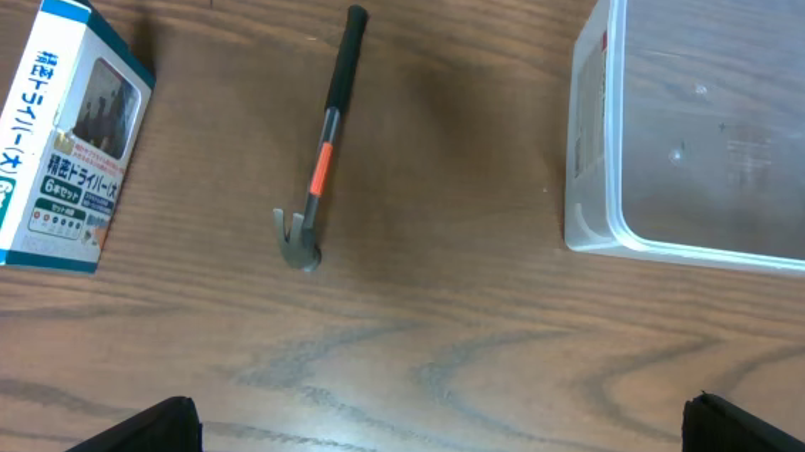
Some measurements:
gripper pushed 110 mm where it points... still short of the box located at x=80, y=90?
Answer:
Yes
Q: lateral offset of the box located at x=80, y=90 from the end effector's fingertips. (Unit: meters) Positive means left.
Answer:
0.19
